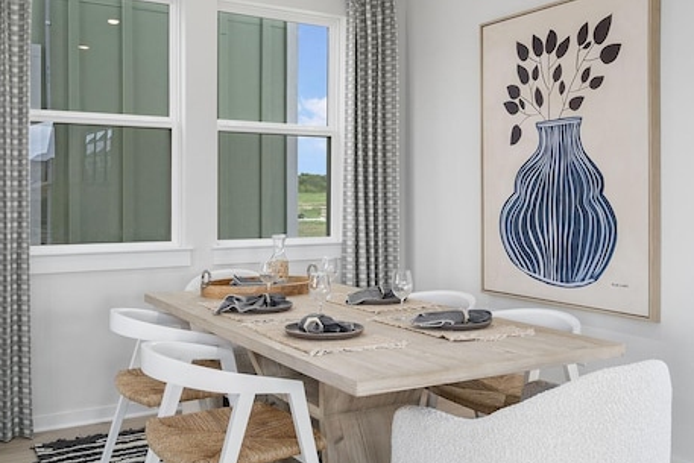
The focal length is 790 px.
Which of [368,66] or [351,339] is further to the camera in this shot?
[368,66]

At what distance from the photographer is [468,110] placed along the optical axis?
4.44 meters

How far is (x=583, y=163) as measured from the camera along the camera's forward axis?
11.9 feet

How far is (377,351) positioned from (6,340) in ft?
7.32

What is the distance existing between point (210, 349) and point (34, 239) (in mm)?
1868

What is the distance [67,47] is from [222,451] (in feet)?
8.75

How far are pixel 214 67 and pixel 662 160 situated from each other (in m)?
2.40

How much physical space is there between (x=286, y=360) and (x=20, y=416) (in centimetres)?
216

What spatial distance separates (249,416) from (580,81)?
2.24 meters

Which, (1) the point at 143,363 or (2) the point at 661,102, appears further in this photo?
(2) the point at 661,102

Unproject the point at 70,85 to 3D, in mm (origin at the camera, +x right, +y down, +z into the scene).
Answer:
(-1423, -752, 4082)

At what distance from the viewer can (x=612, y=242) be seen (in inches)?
138

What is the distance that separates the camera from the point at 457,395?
2.91 metres

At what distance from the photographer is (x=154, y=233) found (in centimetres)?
432

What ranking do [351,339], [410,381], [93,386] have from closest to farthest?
[410,381] → [351,339] → [93,386]

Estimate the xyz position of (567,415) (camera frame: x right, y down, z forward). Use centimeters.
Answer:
(49, 41, 176)

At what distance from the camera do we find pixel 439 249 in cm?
474

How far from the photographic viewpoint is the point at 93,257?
4061mm

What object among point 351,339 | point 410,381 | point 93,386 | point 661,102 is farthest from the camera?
point 93,386

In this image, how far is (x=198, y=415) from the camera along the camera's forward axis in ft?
8.49

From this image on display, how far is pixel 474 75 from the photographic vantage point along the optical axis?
4.39 m

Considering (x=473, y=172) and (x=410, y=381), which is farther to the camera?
(x=473, y=172)

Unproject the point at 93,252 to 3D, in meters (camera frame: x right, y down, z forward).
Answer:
(-1.29, 0.11, 4.06)
